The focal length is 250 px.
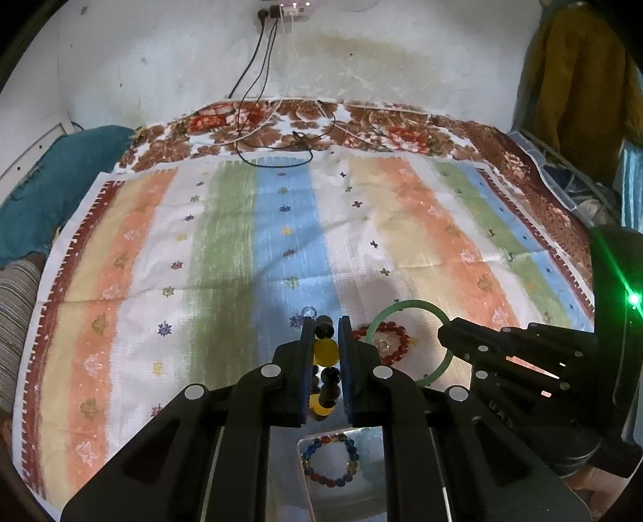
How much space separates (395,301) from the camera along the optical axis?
1.132ft

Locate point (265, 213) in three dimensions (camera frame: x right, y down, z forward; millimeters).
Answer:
(-111, -95, 443)

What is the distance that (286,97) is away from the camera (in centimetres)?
73.1

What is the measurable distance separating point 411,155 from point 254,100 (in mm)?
577

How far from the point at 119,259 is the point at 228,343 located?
0.287m

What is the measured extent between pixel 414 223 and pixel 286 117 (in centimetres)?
57.5

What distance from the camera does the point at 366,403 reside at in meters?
0.067

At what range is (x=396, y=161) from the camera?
2.102 feet

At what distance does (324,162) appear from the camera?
58.7 centimetres

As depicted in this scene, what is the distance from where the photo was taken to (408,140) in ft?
2.374

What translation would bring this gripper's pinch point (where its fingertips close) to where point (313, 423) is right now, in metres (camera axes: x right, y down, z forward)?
(-0.013, 0.139, 0.101)

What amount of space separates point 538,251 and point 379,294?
1.651 ft

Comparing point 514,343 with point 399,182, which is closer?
point 514,343

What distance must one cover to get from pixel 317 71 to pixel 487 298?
2.834ft

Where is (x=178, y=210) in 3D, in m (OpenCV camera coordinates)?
(-0.300, -0.111, 0.431)

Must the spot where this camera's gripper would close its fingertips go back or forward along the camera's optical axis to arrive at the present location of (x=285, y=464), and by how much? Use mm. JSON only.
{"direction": "forward", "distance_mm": 63}

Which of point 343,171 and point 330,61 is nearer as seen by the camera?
point 343,171

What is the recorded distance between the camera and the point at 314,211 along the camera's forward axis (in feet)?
1.501

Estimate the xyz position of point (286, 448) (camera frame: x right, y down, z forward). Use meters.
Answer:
(-0.042, 0.194, 0.207)

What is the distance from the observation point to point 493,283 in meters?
0.386

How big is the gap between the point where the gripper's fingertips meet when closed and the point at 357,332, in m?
0.187

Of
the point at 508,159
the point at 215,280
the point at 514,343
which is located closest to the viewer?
the point at 514,343

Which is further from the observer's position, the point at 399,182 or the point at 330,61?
the point at 330,61

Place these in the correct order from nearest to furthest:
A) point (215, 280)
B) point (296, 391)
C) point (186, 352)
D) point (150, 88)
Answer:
point (296, 391) < point (186, 352) < point (215, 280) < point (150, 88)

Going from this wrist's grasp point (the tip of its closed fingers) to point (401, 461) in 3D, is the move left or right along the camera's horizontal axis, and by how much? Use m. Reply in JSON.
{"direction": "right", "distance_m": 0.018}

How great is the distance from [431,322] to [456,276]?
0.383 feet

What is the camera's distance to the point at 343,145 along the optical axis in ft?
2.188
